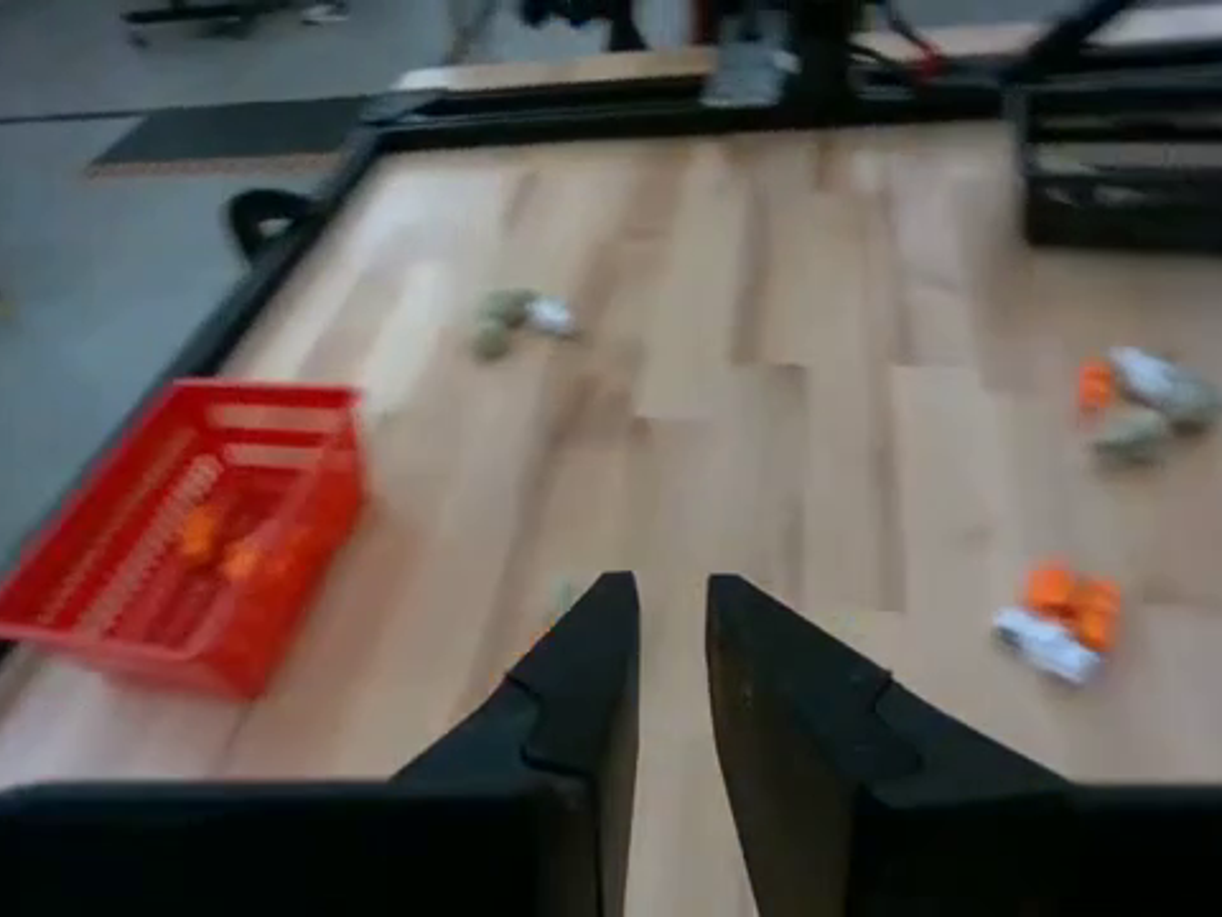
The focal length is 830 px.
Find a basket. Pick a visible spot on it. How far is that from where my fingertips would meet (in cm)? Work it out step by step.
Where the fingertips would meet: at (674, 610), depth ≈ 11.0 cm
Basket: at (159, 587), depth ≈ 39.6 cm
Forward = object depth - fingertip depth = 39.6 - 11.0 = 28.6 cm
Right of the fingertips ≈ -22.2 cm
Down from the fingertips ≈ 3.9 cm
Straight-line distance = √(forward² + right² + down²) = √(28.6² + (-22.2)² + 3.9²) = 36.4 cm
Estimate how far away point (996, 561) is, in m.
0.34
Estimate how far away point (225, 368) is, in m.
0.52
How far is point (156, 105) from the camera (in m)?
3.32
